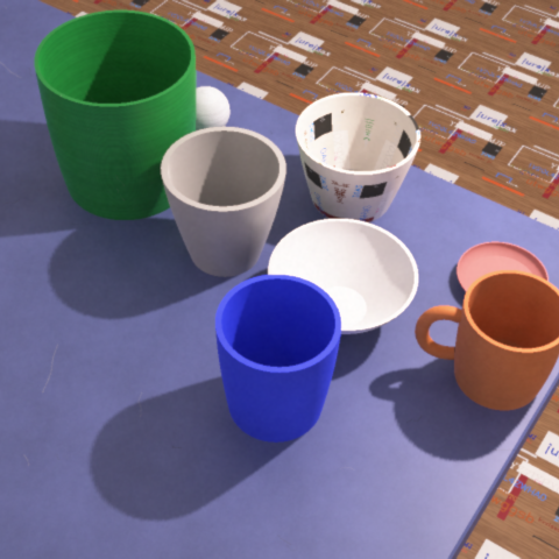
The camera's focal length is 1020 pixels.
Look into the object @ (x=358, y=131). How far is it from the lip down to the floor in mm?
69 mm
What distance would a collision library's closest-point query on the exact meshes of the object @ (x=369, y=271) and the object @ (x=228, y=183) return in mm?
13 mm
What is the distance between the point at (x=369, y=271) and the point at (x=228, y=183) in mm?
134 mm
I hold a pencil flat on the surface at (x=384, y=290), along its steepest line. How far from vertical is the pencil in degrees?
43°
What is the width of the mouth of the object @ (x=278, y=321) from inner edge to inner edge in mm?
74 mm
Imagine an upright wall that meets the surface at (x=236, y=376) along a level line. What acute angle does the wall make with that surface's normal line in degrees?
87°
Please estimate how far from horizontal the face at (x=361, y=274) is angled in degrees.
45°
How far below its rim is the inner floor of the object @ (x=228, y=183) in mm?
89 mm
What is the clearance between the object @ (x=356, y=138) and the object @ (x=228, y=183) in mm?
30 mm
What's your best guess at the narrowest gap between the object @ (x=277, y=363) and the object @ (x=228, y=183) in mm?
65 mm
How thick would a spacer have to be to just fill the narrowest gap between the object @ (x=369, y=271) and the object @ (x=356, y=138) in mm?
25 mm
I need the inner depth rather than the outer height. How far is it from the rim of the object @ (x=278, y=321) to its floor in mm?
86 mm
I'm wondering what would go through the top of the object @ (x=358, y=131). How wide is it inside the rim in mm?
94 mm
